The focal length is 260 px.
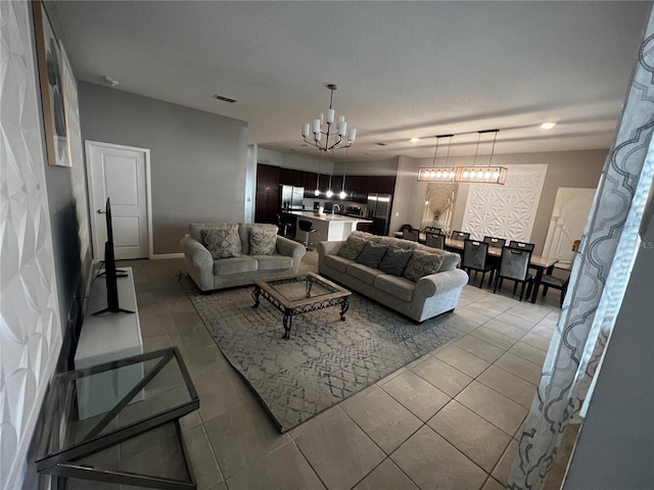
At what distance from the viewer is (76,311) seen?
6.93ft

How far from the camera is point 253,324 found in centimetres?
294

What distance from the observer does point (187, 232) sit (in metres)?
5.15

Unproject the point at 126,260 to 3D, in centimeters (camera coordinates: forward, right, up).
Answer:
(468, -355, -28)

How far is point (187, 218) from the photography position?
511cm

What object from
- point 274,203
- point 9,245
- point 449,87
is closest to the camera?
point 9,245

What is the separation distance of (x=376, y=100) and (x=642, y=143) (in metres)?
3.02

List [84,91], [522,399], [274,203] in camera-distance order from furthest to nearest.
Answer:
1. [274,203]
2. [84,91]
3. [522,399]

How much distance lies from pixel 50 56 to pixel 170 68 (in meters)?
1.65

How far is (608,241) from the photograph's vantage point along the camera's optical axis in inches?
39.4

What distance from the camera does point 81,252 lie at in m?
2.51

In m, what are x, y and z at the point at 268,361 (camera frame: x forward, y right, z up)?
(2.34, -0.52, -1.03)

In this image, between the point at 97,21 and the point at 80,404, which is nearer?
the point at 80,404

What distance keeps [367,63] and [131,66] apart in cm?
284

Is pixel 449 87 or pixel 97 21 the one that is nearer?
pixel 97 21

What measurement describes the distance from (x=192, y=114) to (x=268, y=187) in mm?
4077

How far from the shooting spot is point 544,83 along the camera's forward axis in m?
2.59

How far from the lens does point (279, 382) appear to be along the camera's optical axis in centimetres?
211

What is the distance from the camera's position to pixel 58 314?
144 centimetres

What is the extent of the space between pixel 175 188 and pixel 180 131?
101cm

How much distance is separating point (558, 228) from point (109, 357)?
23.8 feet

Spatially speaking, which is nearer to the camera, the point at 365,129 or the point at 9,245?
the point at 9,245

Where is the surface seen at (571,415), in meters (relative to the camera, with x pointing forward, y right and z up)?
(1.23, 1.13, -0.79)
